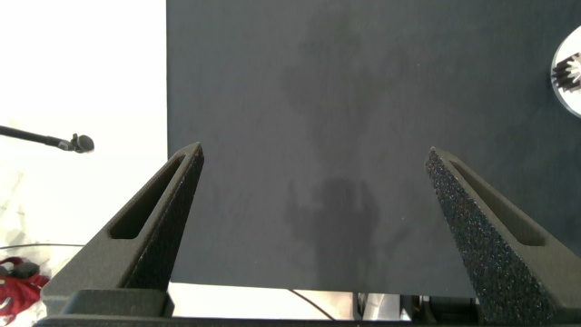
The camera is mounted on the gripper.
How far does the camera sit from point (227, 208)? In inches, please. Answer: 18.0 inches, roughly.
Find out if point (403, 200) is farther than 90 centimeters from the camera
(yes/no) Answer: no
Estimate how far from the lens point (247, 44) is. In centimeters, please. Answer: Maybe 45.7 centimeters.
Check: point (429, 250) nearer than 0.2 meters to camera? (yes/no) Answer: no
